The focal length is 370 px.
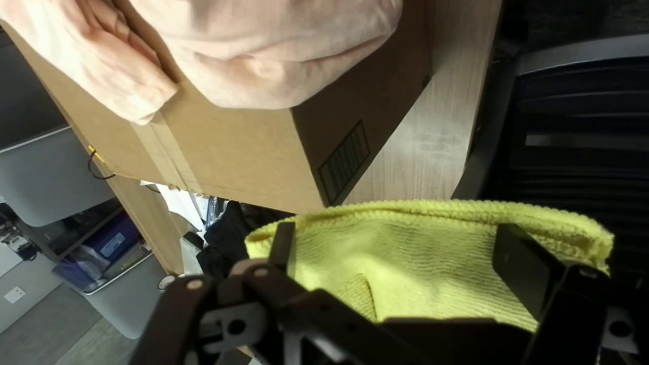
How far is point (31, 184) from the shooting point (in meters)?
1.25

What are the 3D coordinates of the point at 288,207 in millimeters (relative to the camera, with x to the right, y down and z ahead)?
(-33, 20, 323)

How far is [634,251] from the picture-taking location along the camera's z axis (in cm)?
32.3

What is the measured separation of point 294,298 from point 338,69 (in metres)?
0.18

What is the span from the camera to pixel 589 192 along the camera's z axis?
1.313 feet

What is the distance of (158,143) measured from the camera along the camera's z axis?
1.218ft

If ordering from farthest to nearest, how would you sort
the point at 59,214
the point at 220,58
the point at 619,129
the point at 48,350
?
the point at 48,350
the point at 59,214
the point at 619,129
the point at 220,58

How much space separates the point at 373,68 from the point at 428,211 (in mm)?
200

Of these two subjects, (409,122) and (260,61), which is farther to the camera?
(409,122)

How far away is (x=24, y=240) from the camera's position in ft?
9.62

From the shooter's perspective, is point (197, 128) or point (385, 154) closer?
point (197, 128)

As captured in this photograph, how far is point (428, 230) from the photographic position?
16.6 cm

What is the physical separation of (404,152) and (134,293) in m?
1.56

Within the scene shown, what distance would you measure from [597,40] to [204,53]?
1.869 feet

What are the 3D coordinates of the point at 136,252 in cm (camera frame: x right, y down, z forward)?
(-162.9, 58.7, 320.4)

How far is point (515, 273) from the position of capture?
0.14 metres

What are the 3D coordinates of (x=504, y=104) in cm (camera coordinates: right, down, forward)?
(26.1, -11.7, 54.3)

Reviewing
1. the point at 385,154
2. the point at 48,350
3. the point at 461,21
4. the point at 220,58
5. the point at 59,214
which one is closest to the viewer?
the point at 220,58

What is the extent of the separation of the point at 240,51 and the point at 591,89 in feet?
1.72

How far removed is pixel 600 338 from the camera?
83 millimetres

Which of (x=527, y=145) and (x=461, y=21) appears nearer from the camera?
(x=461, y=21)

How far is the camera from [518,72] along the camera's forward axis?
587mm

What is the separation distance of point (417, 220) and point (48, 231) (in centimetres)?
361.5
